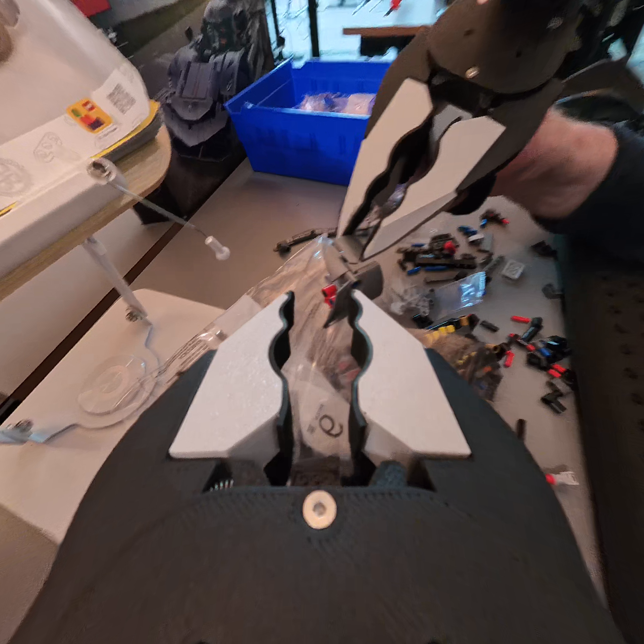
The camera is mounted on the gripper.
* **which nearer point (512, 364) or point (299, 206):** point (512, 364)
* **measured depth of point (627, 501) (centimeters):** 17.8
* **point (434, 410) camera range (centimeters):** 7.2
* **camera-to-point (194, 378) distance (centimeters):** 8.2
* **depth at point (30, 564) (centimeters):** 20.1
* **est. distance point (434, 410) to point (627, 501) (centimeters):** 22.2
